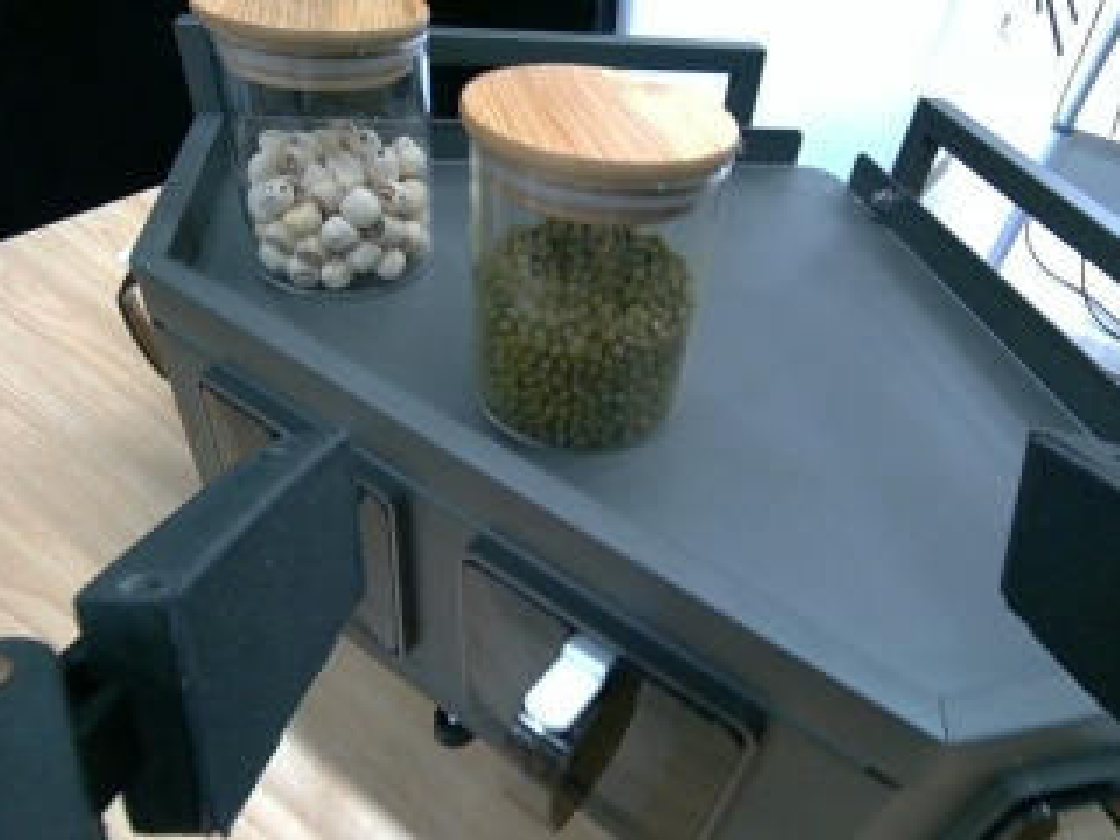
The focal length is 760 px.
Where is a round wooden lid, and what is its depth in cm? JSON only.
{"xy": [596, 127], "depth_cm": 17.2}
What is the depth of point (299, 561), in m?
0.082
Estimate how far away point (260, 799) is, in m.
0.259
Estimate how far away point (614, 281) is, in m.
0.181
